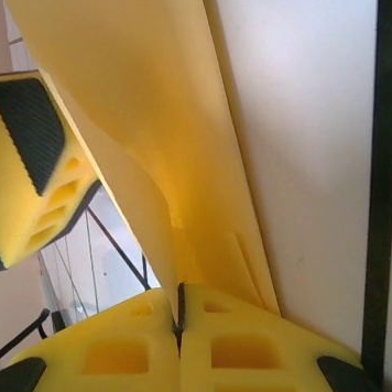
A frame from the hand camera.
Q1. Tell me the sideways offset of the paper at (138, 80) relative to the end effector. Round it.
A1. For the paper at (138, 80): 1 cm left.

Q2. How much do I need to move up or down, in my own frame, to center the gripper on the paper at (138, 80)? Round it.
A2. Go 4 cm up.

